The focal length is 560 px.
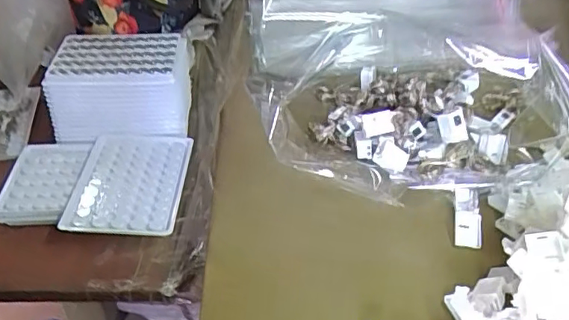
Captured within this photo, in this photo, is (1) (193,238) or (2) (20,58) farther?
(2) (20,58)

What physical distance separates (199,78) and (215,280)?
32.7 centimetres

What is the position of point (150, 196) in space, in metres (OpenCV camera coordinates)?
(-0.120, 0.032, 0.497)

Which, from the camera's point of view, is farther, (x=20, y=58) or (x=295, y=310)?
(x=20, y=58)

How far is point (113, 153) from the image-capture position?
1.782 feet

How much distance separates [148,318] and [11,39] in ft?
2.319

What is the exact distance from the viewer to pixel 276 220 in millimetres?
447

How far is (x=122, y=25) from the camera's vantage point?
0.644 meters

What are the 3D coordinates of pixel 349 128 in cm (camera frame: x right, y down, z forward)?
(5.9, -2.9, 50.5)

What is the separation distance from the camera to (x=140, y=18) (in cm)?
66.5

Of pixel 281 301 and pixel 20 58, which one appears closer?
pixel 281 301

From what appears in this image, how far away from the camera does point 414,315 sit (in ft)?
1.247

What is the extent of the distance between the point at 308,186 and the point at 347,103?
11.4 cm

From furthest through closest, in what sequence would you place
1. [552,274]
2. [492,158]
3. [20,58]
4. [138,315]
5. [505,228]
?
1. [138,315]
2. [20,58]
3. [492,158]
4. [505,228]
5. [552,274]

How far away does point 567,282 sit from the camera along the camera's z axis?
0.311 meters

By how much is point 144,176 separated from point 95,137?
7.1 centimetres

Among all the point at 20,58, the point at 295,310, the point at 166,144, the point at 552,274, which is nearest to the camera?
the point at 552,274

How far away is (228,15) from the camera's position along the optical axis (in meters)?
0.772

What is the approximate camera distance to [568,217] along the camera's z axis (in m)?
0.346

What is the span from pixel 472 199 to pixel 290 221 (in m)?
0.144

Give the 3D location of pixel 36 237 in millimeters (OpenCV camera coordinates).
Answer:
(-210, 66, 473)

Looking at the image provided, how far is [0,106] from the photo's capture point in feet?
2.083

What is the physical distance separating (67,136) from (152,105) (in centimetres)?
8.9
